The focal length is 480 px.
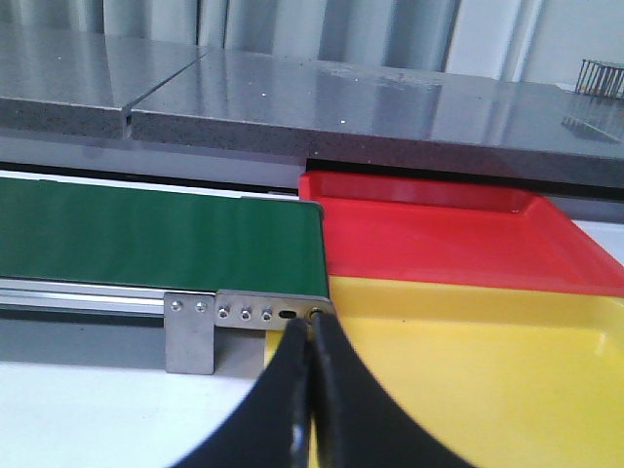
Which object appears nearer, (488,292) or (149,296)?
(149,296)

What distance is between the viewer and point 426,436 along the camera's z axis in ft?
0.224

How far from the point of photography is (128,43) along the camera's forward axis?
1.029 metres

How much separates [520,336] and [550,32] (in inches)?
39.27

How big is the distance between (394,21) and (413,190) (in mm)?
685

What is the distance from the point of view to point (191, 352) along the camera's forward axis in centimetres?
33.8

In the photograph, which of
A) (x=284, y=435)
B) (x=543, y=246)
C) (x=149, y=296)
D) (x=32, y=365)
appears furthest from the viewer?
(x=543, y=246)

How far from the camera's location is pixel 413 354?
0.385 metres

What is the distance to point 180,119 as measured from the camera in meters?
0.586

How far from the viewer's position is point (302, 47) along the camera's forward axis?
3.893 feet

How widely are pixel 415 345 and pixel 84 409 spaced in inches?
9.73

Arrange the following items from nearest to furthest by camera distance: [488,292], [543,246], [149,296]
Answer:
1. [149,296]
2. [488,292]
3. [543,246]

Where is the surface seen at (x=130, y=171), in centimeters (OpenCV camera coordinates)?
(-23.5, -6.8, 63.5)

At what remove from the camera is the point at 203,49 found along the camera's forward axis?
42.21 inches

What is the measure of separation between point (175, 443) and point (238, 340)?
100 mm

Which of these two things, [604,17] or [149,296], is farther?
[604,17]

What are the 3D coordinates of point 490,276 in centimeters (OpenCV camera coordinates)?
(16.6, 4.9, 44.0)

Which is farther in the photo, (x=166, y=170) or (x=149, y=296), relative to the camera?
(x=166, y=170)

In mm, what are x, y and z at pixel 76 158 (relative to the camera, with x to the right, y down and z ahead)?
(-300, -83, 624)

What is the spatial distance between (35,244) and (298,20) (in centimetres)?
97.5

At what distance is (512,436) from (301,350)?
0.946 ft

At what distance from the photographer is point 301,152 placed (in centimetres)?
60.7

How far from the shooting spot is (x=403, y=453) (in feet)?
0.208
